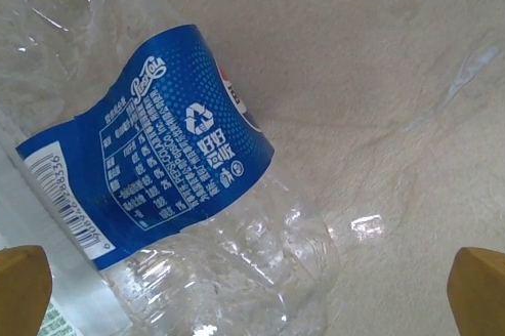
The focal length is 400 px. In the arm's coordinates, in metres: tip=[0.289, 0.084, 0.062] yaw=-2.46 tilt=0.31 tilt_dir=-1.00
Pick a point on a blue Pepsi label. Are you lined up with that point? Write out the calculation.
Blue Pepsi label: pixel (170, 148)
Where the gripper would land: (248, 255)
Error right in the picture ≈ -0.017 m
Error up in the picture ≈ 0.028 m
Picture right, in the arm's axes = (cos(yaw), sin(yaw)) = (cos(-2.46), sin(-2.46)) = (-0.777, -0.630)
Picture up, in the arm's axes = (-sin(yaw), cos(yaw)) = (0.630, -0.777)
Move = error right * picture right + error up * picture up = -0.017 * (-0.777, -0.630) + 0.028 * (0.630, -0.777) = (0.031, -0.011) m
Target = tip + move = (0.289, 0.084) + (0.031, -0.011) = (0.320, 0.073) m
Distance to move = sqrt(0.031^2 + (-0.011)^2) = 0.033 m
Lined up (within 0.02 m)? 0.033 >= 0.02, so no
